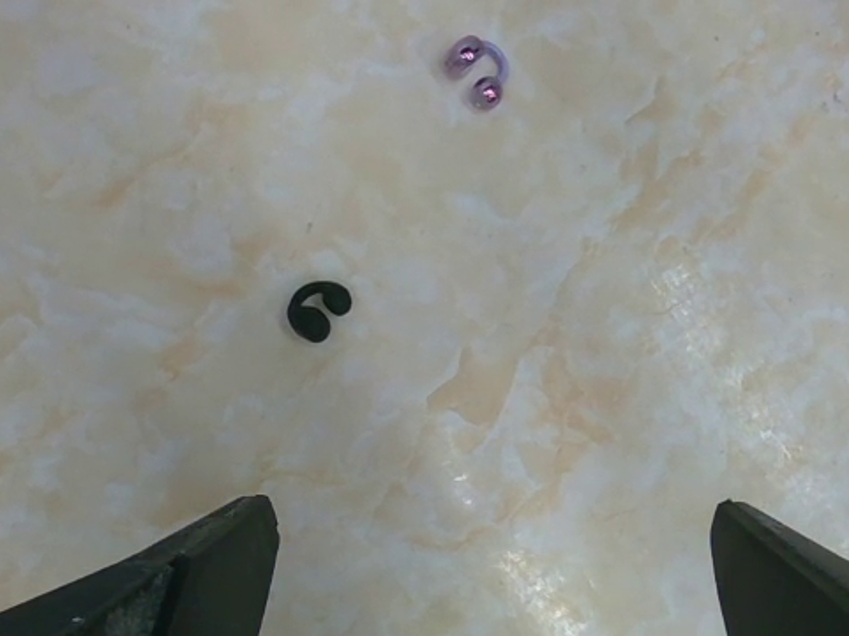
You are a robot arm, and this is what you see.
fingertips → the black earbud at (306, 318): 19.1 centimeters
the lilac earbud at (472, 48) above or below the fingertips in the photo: above
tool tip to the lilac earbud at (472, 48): 24.7 centimeters
